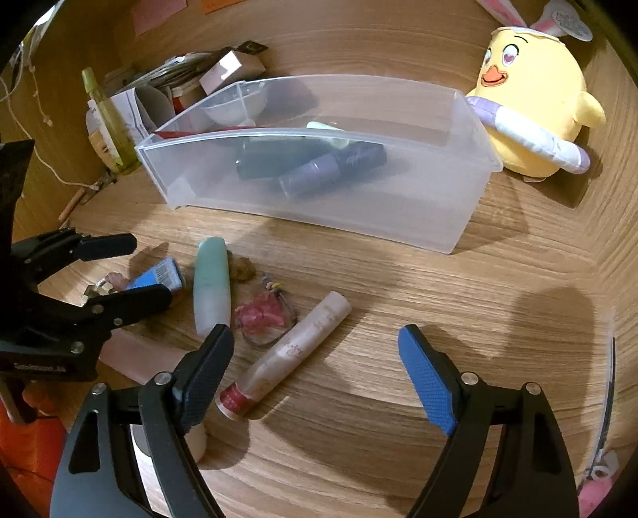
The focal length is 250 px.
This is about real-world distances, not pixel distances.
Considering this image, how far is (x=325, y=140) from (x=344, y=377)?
0.117 m

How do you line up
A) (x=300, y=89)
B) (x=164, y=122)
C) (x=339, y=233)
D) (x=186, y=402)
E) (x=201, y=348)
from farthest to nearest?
(x=164, y=122), (x=300, y=89), (x=339, y=233), (x=201, y=348), (x=186, y=402)

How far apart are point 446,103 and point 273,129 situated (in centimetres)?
18.7

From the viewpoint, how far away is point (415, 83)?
0.175m

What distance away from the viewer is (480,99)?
0.481 ft

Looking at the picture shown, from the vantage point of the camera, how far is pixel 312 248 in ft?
0.533

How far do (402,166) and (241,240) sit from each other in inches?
4.80

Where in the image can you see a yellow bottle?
(107, 119)

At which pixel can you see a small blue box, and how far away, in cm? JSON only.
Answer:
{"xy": [159, 274], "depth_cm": 14.0}

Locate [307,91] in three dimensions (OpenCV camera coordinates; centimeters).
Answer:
(-0.8, -18.9, 22.2)

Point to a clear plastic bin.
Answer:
(398, 222)

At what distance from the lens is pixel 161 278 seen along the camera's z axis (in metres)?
0.139

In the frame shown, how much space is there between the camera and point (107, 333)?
9.8 cm

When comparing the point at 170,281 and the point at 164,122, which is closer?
the point at 170,281

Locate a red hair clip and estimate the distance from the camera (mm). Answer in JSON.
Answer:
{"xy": [262, 314], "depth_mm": 133}

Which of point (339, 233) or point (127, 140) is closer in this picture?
point (339, 233)

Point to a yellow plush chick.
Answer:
[538,111]

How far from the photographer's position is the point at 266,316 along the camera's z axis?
5.22 inches

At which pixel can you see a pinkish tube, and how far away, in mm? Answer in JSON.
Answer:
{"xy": [290, 351], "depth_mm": 110}

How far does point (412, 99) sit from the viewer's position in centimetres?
19.0

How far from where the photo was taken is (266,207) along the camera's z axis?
0.175m

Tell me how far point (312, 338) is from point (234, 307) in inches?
2.21

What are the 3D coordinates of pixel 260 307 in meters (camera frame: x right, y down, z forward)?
(-0.031, 0.024, 0.136)
